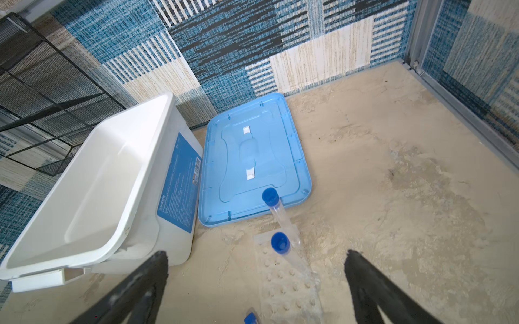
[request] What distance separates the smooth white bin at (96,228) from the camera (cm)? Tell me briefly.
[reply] About 38.0 cm from the camera.
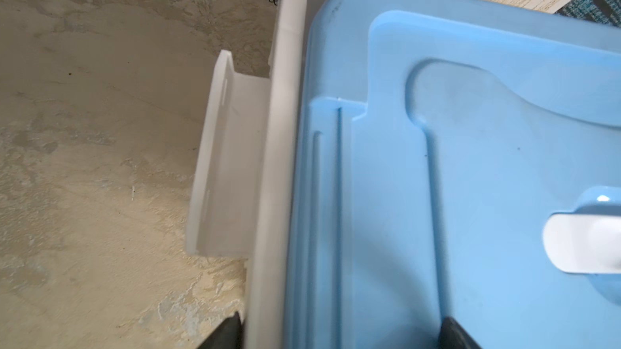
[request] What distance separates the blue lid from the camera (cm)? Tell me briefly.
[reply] About 13.1 cm from the camera.
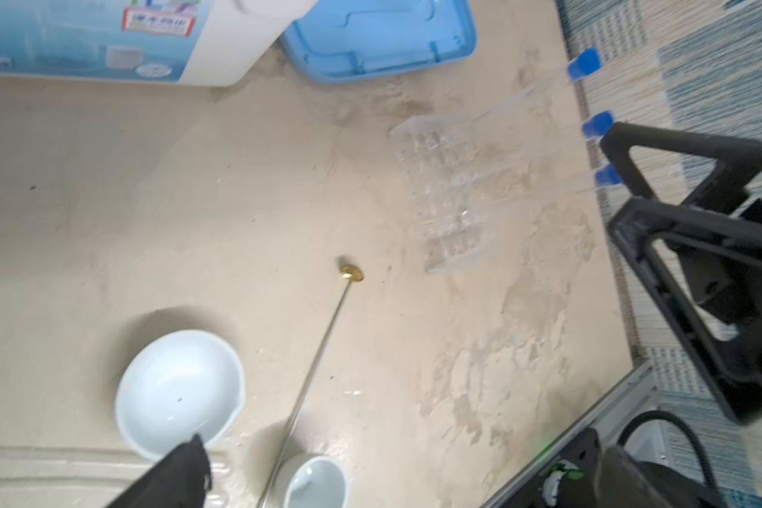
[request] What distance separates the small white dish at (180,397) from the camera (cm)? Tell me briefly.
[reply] About 24.5 cm from the camera.
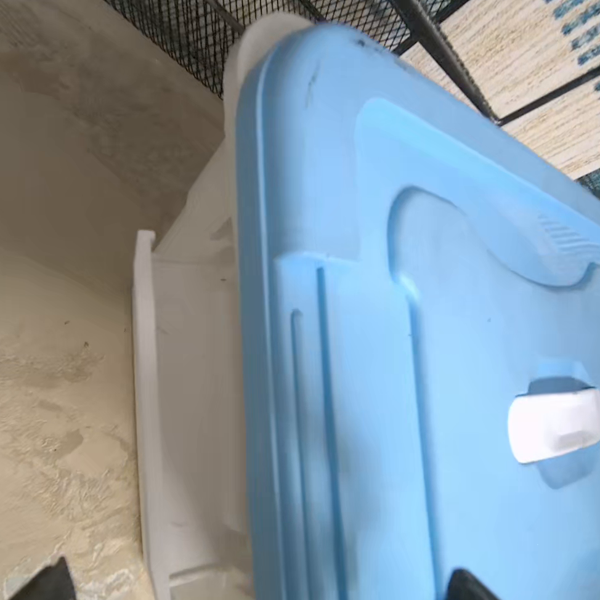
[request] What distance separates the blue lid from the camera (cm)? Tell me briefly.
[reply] About 14.3 cm from the camera.
